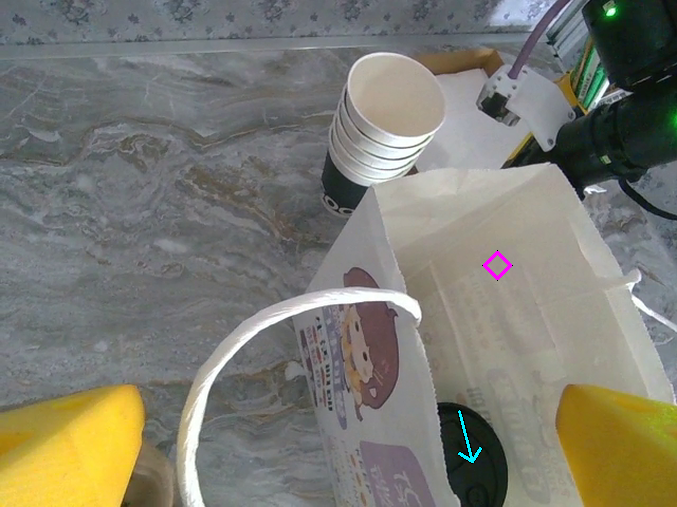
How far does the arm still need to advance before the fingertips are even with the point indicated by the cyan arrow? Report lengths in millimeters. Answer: 132 mm
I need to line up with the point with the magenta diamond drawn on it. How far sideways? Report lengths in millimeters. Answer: right: 102 mm
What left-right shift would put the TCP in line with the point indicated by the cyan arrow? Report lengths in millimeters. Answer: right: 88 mm
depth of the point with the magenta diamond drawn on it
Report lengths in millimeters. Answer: 285 mm
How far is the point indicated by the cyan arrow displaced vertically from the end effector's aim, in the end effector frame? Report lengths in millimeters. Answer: down: 186 mm
